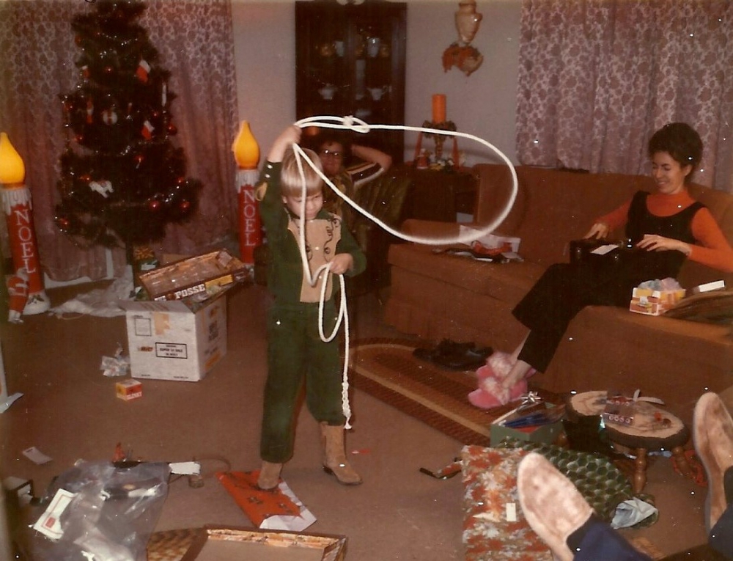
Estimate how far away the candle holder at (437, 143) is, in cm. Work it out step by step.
Endpoints: (443, 121), (442, 168)
Physical span ~ 28.4 cm
Apparent span = sqrt((443 - 442)**2 + (168 - 121)**2) = 47 px
Focal length ~ 710 px
Distance = focal length * physical span / apparent span = 710 * 28.4 / 47 = 429.0 cm
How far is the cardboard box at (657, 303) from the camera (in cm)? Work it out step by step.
Endpoints: (631, 296), (683, 297)
Physical span ~ 18.6 cm
Apparent span = sqrt((683 - 631)**2 + (297 - 296)**2) = 52 px
Distance = focal length * physical span / apparent span = 710 * 18.6 / 52 = 254.0 cm
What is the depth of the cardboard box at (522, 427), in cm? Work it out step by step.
Endpoints: (490, 426), (563, 424)
Physical span ~ 22.8 cm
Apparent span = sqrt((563 - 490)**2 + (426 - 424)**2) = 73 px
Distance = focal length * physical span / apparent span = 710 * 22.8 / 73 = 221.8 cm
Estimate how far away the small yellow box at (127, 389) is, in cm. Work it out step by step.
Endpoints: (115, 389), (142, 389)
Physical span ~ 10.5 cm
Apparent span = 142 - 115 = 27 px
Distance = focal length * physical span / apparent span = 710 * 10.5 / 27 = 276.1 cm
